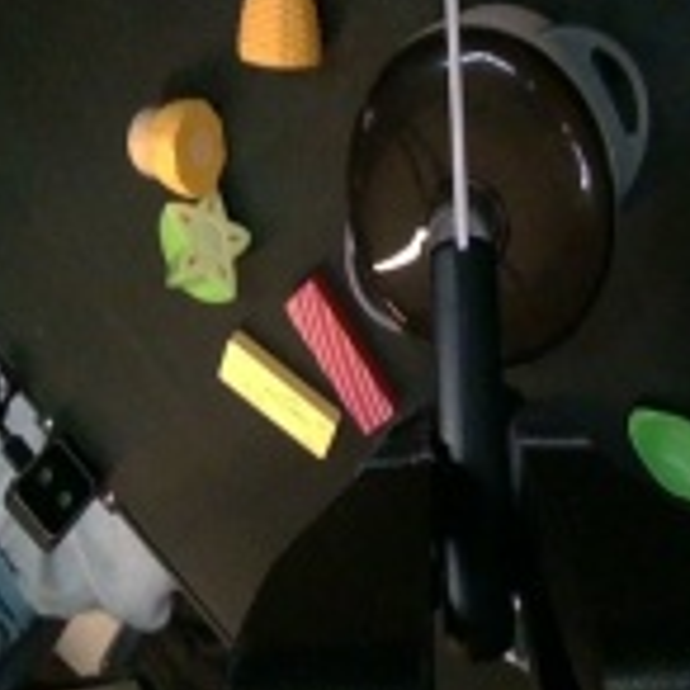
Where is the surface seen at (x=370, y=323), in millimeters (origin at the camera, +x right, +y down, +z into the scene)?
(15, -9, 415)

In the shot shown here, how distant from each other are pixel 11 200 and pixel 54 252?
0.113ft

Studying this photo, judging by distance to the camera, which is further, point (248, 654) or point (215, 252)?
point (215, 252)

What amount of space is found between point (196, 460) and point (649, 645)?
46.2cm

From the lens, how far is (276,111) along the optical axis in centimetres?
38.7

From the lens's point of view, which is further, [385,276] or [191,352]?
[191,352]

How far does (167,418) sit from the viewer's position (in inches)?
20.02

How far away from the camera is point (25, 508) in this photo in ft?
1.686

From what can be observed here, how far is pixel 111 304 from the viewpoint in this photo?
48.8cm

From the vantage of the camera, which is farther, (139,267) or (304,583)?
(139,267)

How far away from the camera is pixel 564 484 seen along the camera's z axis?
0.100 meters

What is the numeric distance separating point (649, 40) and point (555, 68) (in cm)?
6.5

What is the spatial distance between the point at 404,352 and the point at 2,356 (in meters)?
0.303

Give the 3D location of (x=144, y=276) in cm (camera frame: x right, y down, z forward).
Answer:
(-12.1, -3.1, 46.7)

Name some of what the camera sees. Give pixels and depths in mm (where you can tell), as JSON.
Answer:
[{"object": "black pot", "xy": [484, 167], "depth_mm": 282}, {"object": "cleaver", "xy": [460, 139]}]

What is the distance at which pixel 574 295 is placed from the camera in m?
0.291

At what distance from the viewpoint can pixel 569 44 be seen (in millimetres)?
269

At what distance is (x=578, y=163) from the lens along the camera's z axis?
0.268 meters
